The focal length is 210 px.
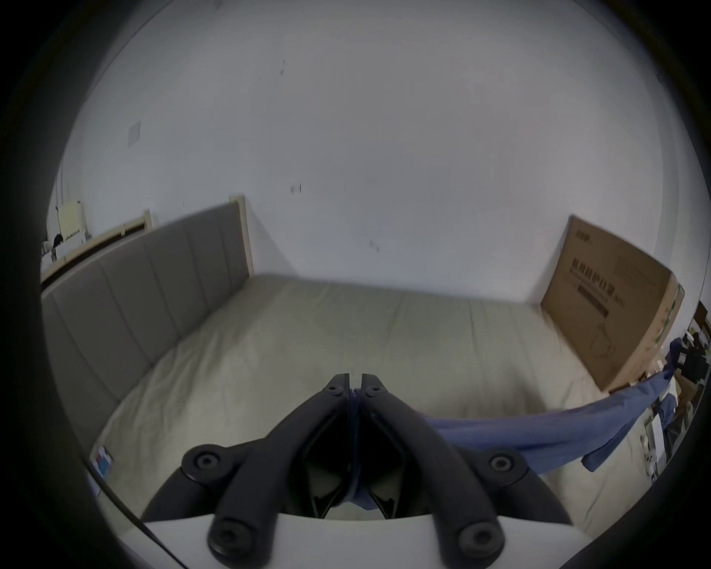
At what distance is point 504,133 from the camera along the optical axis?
0.530 metres

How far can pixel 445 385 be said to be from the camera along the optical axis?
17.95 inches

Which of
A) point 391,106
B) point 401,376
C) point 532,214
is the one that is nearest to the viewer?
point 401,376

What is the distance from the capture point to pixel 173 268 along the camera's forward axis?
48.5 cm

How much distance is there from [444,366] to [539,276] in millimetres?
766

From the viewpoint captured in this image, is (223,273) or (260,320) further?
(223,273)

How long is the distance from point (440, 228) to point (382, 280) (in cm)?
33.0

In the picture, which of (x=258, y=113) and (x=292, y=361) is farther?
(x=258, y=113)

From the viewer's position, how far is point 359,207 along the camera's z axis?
0.775 m

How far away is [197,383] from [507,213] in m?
1.191

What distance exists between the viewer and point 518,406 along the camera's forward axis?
36.9 centimetres

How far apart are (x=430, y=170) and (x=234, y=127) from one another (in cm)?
85.2

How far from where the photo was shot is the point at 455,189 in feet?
2.247

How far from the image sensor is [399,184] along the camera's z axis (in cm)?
71.2

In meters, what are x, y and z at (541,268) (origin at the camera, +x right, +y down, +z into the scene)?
(0.898, -0.083, 0.753)

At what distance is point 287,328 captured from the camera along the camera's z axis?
0.620 metres

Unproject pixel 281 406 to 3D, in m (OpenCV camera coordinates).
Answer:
(-0.162, 0.263, 0.390)

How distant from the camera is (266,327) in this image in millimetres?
619

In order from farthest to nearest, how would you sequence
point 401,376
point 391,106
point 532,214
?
point 532,214, point 391,106, point 401,376

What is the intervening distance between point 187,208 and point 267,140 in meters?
0.613

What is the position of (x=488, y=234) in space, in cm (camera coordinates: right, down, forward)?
(54.5, -20.9, 74.1)

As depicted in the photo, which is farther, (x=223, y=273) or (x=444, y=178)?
(x=223, y=273)

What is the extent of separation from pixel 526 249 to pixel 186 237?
52.38 inches
